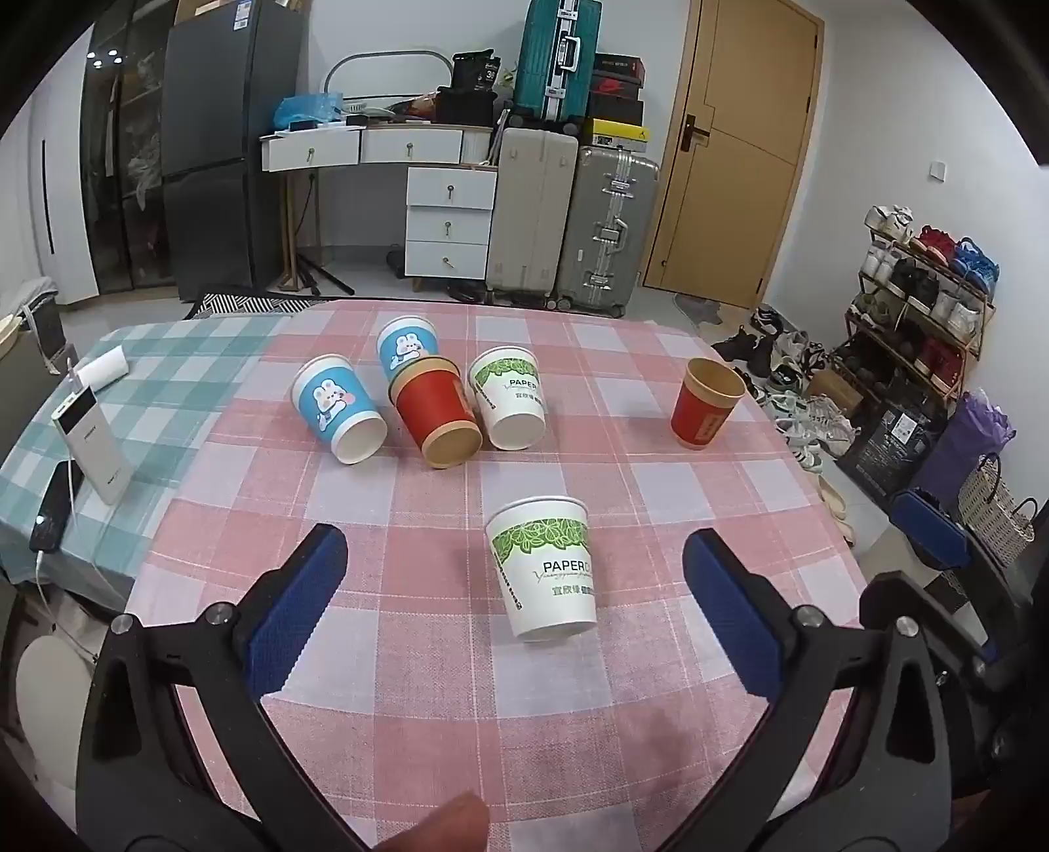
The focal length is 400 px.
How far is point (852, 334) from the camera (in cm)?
147.1
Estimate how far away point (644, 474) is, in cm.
39.3
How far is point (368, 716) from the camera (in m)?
0.188
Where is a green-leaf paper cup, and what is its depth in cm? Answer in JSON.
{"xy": [537, 537], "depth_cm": 24.5}
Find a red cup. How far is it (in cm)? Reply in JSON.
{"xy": [427, 398], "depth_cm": 35.0}
